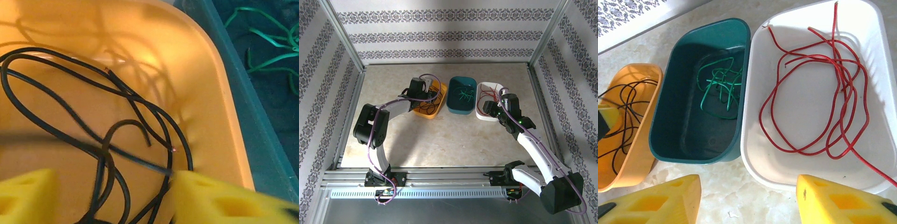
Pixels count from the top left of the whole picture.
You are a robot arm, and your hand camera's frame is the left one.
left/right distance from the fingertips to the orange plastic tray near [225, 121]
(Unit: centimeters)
5.9 centimeters right
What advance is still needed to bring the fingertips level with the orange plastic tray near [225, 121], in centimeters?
4.3 centimeters
